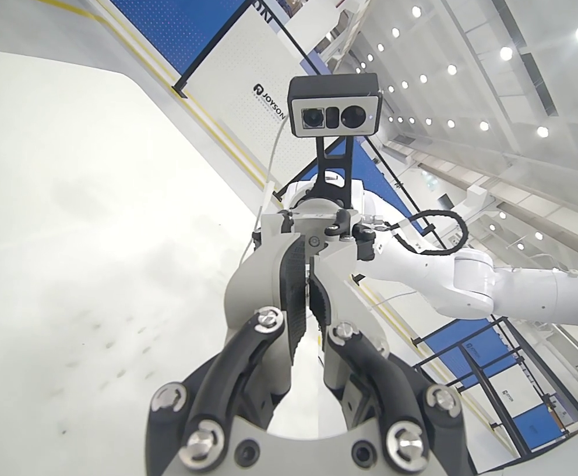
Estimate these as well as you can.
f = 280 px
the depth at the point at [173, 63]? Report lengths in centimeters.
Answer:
260.2 cm
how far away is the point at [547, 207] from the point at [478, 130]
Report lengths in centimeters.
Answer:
287.5 cm
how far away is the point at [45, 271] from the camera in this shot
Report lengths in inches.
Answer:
8.6 in
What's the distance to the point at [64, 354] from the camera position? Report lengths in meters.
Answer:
0.193 m
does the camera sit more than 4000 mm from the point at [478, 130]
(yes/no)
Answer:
yes
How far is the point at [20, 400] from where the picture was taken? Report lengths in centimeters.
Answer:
15.8 cm
